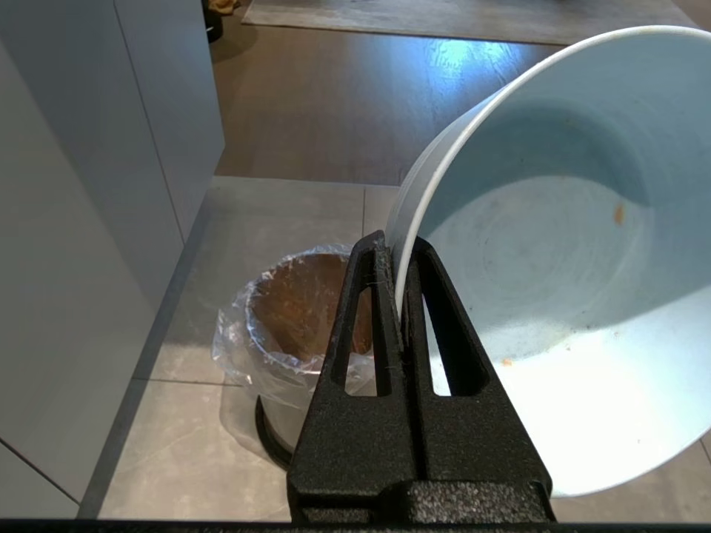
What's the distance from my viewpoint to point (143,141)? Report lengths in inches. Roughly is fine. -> Maybe 28 in.
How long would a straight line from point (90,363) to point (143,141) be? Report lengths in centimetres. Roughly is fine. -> Close to 33 cm.
